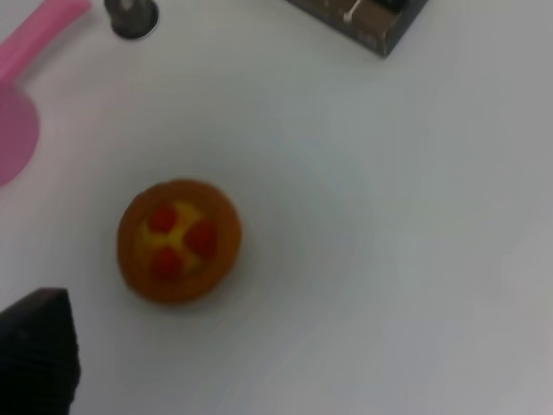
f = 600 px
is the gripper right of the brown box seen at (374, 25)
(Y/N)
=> N
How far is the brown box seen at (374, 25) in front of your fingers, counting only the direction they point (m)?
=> 0.273 m
